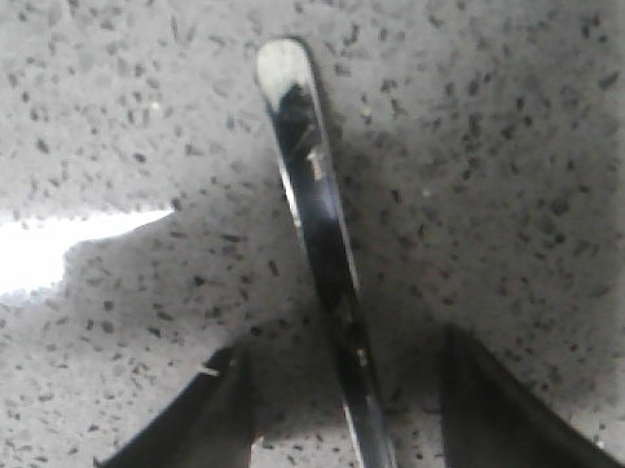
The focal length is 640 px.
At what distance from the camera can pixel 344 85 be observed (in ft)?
0.36

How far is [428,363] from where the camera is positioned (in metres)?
0.12

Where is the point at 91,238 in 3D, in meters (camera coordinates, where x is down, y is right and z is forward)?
(0.001, -0.040, 0.117)

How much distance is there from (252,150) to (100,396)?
0.06 meters

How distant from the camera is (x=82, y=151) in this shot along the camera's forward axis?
0.368 ft

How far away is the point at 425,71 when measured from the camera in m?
0.11

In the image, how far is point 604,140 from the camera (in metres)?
0.11

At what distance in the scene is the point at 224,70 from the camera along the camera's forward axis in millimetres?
108

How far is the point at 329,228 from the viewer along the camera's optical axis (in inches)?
4.51

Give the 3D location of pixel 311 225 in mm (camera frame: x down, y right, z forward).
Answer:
(-2, 0, 115)

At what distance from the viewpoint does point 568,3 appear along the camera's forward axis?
105 mm

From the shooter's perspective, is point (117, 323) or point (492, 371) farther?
point (117, 323)

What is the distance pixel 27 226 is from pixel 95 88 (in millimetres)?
28

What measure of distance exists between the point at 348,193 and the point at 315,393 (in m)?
0.04

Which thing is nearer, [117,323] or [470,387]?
[470,387]

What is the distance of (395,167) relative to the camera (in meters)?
0.11

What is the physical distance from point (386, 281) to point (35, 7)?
76 millimetres

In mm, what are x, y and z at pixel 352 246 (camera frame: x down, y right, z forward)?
(2, 7, 118)

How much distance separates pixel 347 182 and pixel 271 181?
0.01 m

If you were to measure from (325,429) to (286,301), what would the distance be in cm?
2.9
